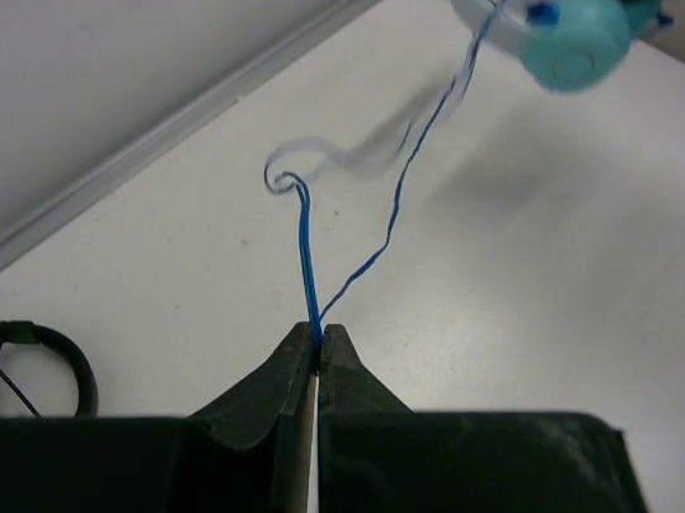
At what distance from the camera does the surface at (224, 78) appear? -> 0.687 m.
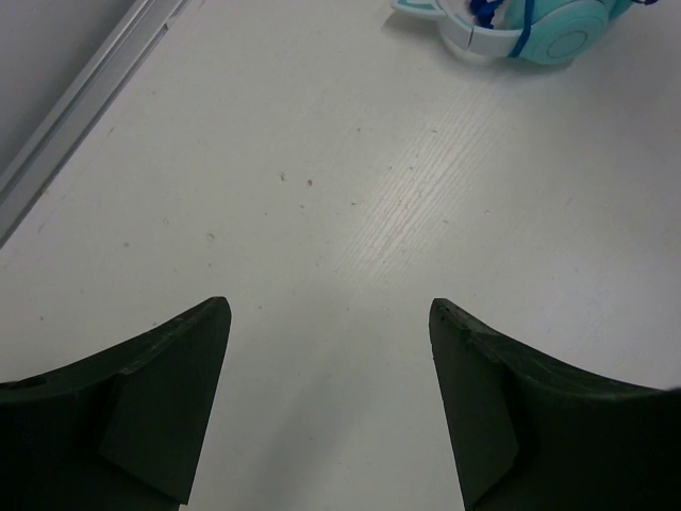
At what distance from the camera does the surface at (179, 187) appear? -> 0.401 m.
